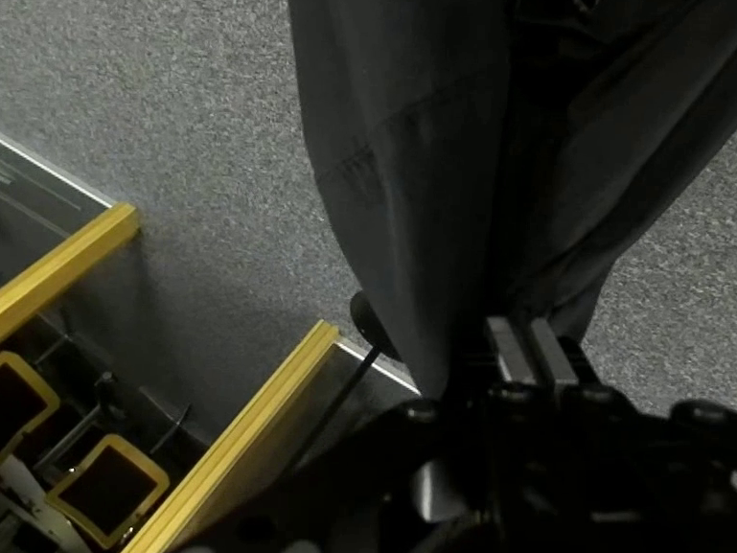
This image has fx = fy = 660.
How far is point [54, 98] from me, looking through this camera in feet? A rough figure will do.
8 feet
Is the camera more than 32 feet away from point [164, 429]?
No
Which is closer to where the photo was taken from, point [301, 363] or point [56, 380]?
Point [301, 363]
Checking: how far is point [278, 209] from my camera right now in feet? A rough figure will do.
7 feet
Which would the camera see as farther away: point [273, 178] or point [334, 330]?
Point [334, 330]
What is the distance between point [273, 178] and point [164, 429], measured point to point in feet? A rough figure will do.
9 feet
